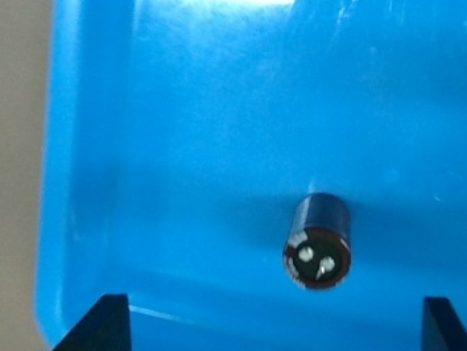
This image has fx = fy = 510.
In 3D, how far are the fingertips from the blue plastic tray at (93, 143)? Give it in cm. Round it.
The fingertips are 14 centimeters from the blue plastic tray at (93, 143).
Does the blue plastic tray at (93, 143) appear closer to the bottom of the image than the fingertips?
No.
